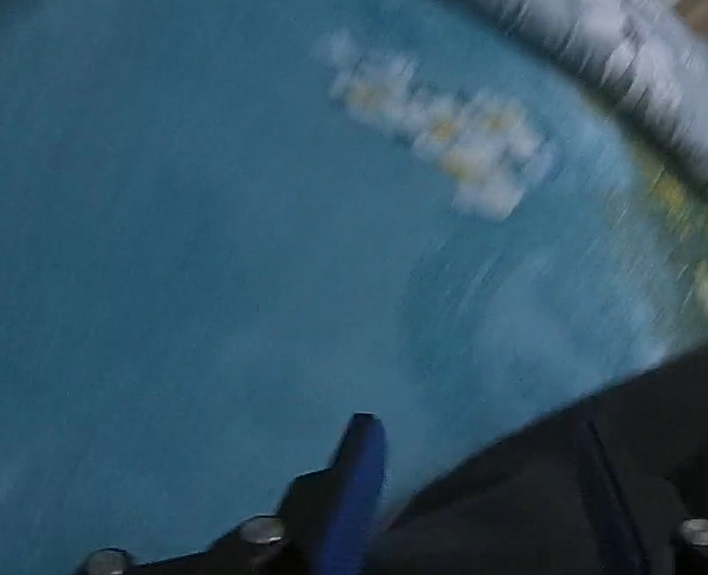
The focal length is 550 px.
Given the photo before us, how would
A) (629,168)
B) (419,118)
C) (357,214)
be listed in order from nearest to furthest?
(357,214)
(419,118)
(629,168)

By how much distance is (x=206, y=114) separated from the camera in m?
0.302

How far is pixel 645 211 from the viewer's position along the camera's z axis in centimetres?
55.7

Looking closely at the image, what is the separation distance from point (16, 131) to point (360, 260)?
0.206m

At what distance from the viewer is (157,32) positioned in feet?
1.011

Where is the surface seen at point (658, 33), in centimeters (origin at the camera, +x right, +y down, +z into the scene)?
(53.0, -47.1, 79.7)

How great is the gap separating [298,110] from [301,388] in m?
0.184

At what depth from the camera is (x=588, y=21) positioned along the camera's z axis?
0.581 m

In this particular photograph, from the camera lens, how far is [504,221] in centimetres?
40.2

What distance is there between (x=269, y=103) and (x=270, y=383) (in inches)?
7.12

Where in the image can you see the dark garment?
(688,440)

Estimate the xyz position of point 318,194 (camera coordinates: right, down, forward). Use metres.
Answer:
(-0.022, -0.054, 0.318)

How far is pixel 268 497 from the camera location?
0.222 metres

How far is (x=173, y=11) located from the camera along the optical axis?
12.71 inches

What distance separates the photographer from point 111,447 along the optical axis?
19.8cm

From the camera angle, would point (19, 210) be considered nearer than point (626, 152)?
Yes

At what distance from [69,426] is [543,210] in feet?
1.276

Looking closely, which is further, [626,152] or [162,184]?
[626,152]
